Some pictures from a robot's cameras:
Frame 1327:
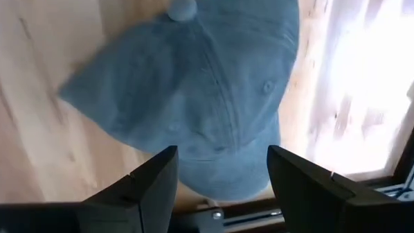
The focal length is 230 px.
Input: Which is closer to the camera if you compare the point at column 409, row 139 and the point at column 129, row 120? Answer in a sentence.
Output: In the depth comparison of the point at column 409, row 139 and the point at column 129, row 120, the closer one is the point at column 129, row 120.
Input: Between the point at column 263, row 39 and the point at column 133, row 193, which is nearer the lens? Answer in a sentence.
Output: Between the point at column 133, row 193 and the point at column 263, row 39, the lens is nearest to the point at column 133, row 193.
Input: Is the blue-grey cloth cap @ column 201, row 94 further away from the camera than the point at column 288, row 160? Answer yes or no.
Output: yes
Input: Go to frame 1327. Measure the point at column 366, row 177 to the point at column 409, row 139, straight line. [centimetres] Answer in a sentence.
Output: From the point at column 366, row 177 to the point at column 409, row 139 it is 8.7 cm.
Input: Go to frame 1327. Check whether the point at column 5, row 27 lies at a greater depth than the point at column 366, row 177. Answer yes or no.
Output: no
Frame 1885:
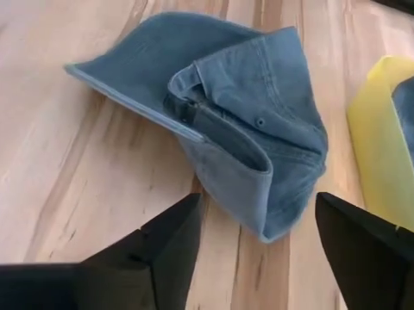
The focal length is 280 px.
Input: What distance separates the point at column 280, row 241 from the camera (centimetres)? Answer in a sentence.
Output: In camera coordinates, the point at column 280, row 241 has a depth of 22.4 cm.
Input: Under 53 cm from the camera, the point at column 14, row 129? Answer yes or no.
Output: yes
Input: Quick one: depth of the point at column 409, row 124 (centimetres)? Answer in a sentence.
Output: Looking through the camera, the point at column 409, row 124 is about 27.9 cm away.
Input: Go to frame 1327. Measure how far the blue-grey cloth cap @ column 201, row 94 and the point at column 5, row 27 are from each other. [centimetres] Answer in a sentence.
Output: A straight line from the blue-grey cloth cap @ column 201, row 94 to the point at column 5, row 27 would be 16.4 cm long.
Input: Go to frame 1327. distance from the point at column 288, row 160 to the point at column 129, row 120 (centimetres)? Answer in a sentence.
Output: The segment joining the point at column 288, row 160 and the point at column 129, row 120 has a length of 14.2 cm.
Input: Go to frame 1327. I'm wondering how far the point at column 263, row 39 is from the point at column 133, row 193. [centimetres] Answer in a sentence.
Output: The actual distance between the point at column 133, row 193 and the point at column 263, row 39 is close to 16.0 cm.
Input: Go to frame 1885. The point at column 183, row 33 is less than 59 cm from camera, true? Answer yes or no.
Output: yes
